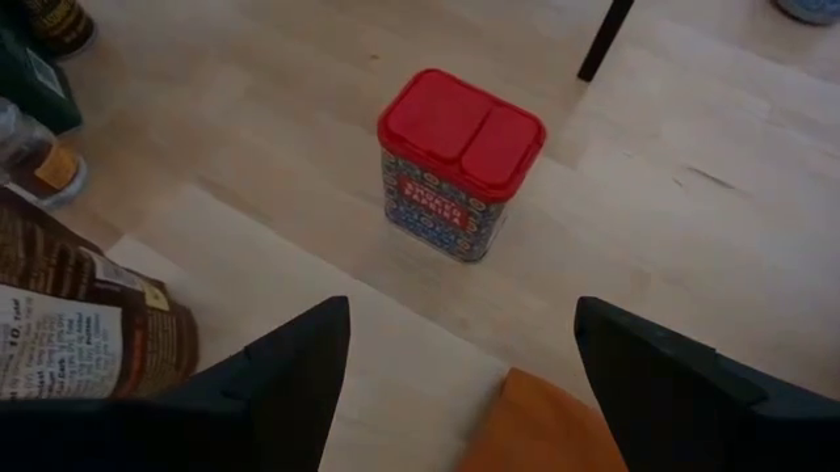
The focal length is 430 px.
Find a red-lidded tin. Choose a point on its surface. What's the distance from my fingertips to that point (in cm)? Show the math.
Where the fingertips would meet: at (465, 310), depth ≈ 10.9 cm
Red-lidded tin: at (462, 139), depth ≈ 18.1 cm
Forward = object depth − fingertip depth = 18.1 − 10.9 = 7.2 cm
Right of the fingertips ≈ 0.6 cm
Down from the fingertips ≈ -6.0 cm
Straight-line distance = √(forward² + right² + down²) = √(7.2² + 0.6² + (-6.0)²) = 9.4 cm
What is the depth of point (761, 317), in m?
0.242
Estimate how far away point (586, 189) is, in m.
0.270
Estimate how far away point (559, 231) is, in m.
0.258
